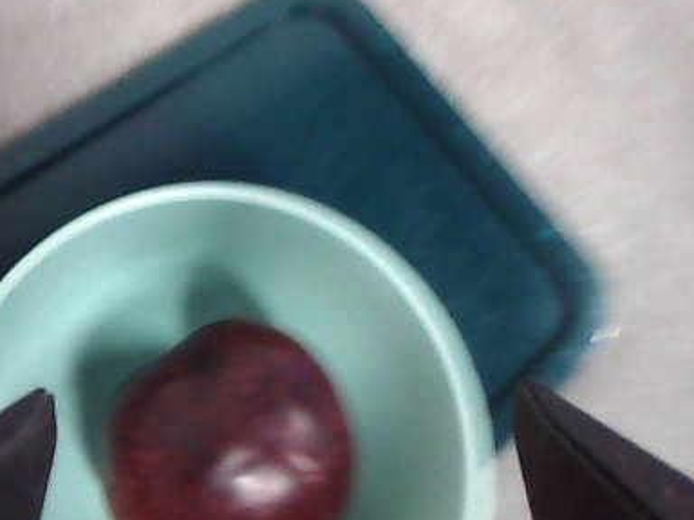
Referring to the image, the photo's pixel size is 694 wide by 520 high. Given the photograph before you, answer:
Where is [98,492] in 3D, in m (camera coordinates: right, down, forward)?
(-0.068, 0.063, 0.224)

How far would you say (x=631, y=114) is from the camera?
322 millimetres

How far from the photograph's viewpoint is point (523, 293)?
28.1 cm

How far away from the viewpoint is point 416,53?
0.30 m

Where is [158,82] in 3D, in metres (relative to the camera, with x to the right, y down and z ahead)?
(-0.061, -0.058, 0.260)

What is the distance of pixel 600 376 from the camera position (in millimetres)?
286

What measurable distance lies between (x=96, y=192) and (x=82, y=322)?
0.05 meters

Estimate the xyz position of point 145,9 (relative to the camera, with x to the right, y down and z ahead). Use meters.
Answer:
(-0.068, -0.085, 0.270)

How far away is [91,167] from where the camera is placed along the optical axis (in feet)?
0.81

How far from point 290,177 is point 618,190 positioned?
0.13 m

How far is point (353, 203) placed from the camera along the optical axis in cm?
27.1

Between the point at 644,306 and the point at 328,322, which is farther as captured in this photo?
the point at 644,306

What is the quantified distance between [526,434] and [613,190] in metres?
0.21

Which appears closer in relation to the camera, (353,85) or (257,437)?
(257,437)

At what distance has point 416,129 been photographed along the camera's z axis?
0.940 ft

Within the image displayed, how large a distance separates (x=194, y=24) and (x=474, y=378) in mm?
150

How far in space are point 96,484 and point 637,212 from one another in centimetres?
21.0

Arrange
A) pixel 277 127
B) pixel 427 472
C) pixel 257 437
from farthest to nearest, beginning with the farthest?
pixel 277 127
pixel 427 472
pixel 257 437

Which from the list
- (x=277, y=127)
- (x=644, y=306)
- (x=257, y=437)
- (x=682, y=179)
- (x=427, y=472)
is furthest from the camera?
(x=682, y=179)

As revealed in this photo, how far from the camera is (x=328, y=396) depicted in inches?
7.80

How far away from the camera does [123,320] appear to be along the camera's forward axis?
0.23 metres

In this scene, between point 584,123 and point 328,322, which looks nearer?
point 328,322

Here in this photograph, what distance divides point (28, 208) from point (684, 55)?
0.856ft
